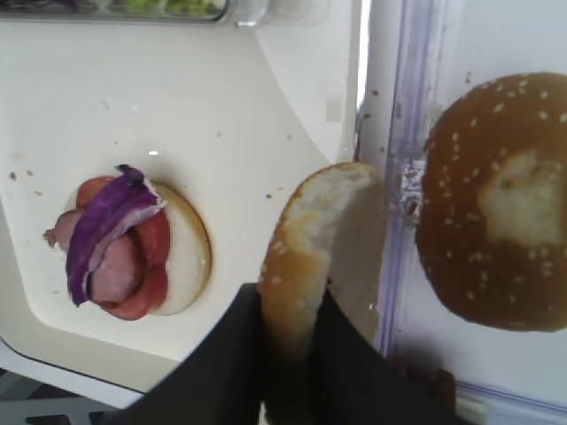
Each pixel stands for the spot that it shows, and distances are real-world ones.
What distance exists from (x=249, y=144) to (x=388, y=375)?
16.0 cm

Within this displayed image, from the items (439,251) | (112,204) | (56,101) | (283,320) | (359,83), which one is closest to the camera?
(283,320)

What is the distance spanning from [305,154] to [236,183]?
1.68 inches

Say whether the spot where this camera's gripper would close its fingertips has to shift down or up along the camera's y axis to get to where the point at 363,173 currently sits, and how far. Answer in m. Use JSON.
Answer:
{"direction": "up", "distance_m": 0.040}

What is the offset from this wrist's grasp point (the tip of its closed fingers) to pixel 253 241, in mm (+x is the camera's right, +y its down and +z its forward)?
(-18, -10, 120)

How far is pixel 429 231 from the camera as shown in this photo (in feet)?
0.507

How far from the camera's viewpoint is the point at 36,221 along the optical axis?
0.951ft

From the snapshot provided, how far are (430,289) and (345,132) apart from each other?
90 millimetres

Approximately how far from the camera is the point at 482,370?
0.225 m

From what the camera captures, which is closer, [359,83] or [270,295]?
[270,295]

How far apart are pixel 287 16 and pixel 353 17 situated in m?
0.029

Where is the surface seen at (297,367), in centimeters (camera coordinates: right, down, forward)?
(0.2, 3.5, 9.0)

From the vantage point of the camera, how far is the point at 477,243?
0.437ft

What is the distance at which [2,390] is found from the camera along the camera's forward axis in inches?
17.16

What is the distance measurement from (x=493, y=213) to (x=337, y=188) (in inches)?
2.13

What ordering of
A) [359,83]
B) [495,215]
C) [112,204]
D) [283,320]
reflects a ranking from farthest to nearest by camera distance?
[112,204] → [359,83] → [495,215] → [283,320]

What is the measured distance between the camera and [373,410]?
0.210 ft

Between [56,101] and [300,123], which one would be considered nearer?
[300,123]

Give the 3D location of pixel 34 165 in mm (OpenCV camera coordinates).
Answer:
(-157, -21, 271)

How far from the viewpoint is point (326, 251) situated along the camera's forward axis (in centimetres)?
9.2

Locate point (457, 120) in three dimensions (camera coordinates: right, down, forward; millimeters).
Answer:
(59, -27, 149)

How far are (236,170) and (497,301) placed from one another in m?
0.139

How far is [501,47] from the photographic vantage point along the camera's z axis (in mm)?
171

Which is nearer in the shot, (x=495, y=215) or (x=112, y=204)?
(x=495, y=215)

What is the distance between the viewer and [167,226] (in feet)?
0.766

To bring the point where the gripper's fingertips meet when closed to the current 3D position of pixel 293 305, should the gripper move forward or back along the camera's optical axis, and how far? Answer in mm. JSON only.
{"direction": "back", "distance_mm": 32}

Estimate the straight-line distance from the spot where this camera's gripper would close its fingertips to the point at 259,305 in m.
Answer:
0.020
